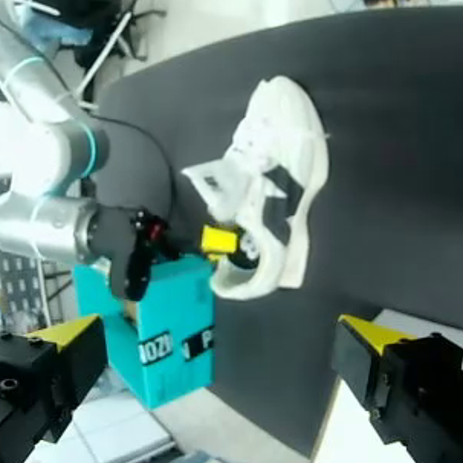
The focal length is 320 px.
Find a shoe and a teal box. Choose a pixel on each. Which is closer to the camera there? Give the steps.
Shoe: at (263, 184), depth ≈ 38.1 cm
Teal box: at (162, 352), depth ≈ 51.5 cm
Comparison: 38.1 < 51.5
Answer: shoe
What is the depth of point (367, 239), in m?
0.36
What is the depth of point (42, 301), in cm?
260.3
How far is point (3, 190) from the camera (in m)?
2.21
